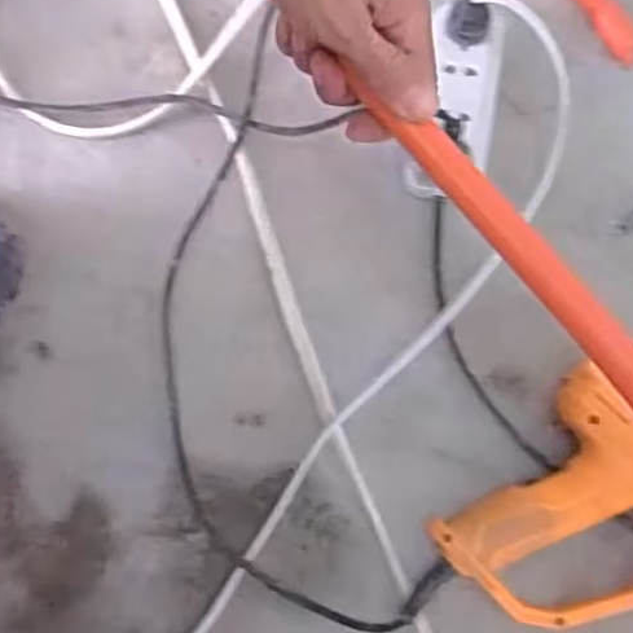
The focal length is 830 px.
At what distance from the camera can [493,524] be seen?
53.0 centimetres

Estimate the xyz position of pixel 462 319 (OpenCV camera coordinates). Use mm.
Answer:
(105, 2, 594)

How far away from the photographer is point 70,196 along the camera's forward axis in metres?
0.639

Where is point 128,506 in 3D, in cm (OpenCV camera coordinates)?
(-13.0, 13.1, 58.0)

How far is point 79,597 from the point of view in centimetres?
56.1

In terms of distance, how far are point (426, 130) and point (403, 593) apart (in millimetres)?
311

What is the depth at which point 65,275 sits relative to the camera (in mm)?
622

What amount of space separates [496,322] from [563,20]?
0.263 meters

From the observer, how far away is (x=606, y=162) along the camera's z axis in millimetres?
628

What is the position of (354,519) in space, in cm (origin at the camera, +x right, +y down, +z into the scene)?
(2.6, 13.9, 57.0)

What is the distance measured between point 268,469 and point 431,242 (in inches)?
7.98

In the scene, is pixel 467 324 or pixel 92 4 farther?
pixel 92 4

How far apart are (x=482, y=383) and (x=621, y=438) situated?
107 mm

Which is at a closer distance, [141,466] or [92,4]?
[141,466]

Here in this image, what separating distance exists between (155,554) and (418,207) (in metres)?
0.309

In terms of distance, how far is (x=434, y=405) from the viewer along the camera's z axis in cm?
59.2

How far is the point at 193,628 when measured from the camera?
1.805 feet

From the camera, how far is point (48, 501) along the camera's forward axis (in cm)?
58.2

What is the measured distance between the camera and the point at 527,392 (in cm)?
58.8

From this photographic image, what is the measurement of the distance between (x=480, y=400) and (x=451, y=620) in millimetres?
150
